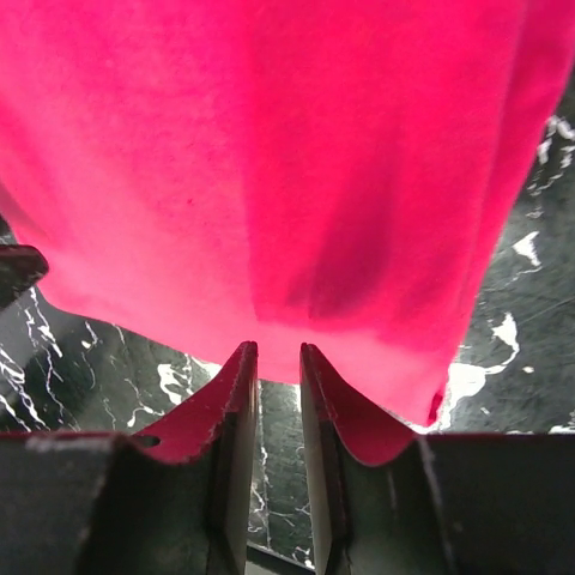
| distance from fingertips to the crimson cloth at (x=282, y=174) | 5.5 cm |
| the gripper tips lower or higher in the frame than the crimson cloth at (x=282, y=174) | lower |
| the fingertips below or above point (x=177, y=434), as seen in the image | above |
